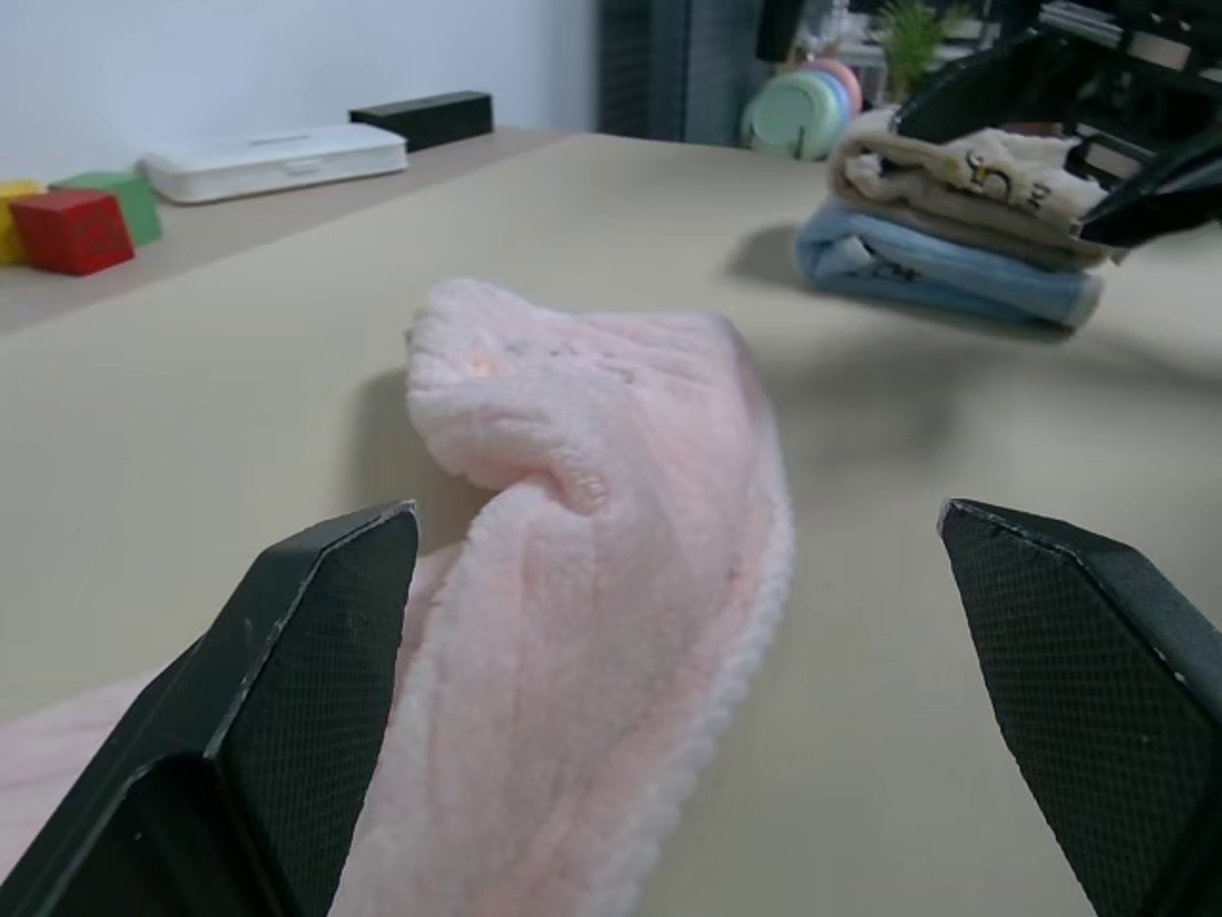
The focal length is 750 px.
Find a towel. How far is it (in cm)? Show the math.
Position in the image: (854, 253)
Edges: (799, 236), (1085, 320)
Size in pixels = √((1085 − 799)² + (320 − 236)²) = 298 px
Physical size ≈ 15.4 cm
Distance = focal length × physical size / size in pixels = 750 × 15.4 / 298 = 38.8 cm
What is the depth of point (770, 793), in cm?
15.9
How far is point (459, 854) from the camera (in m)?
0.14
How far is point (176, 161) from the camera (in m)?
0.56
